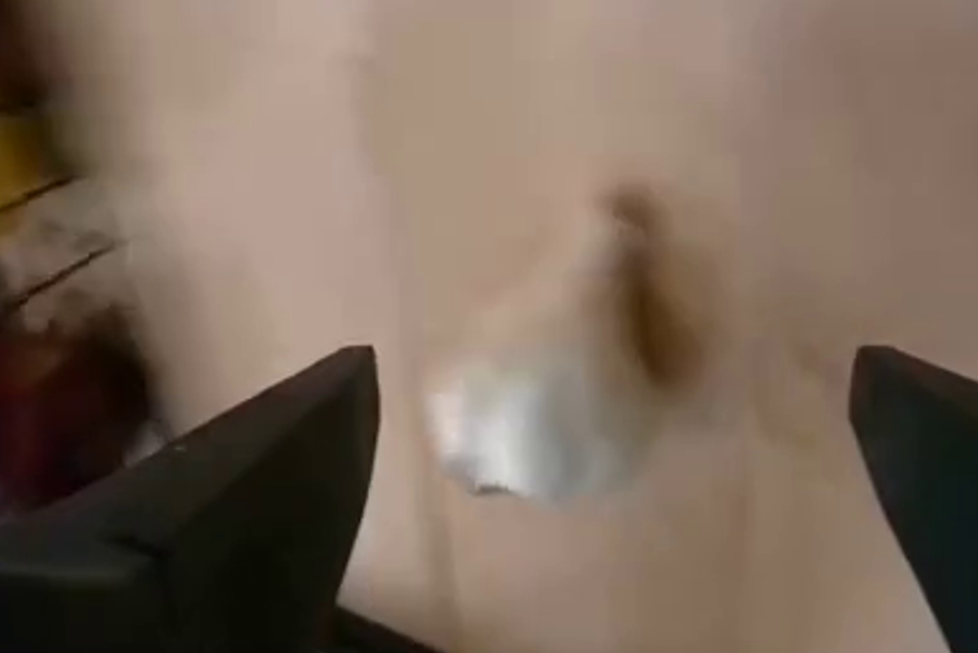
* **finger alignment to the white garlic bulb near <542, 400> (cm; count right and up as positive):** [-1.0, -2.9]
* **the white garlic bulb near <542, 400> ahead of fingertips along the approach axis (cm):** 5.0
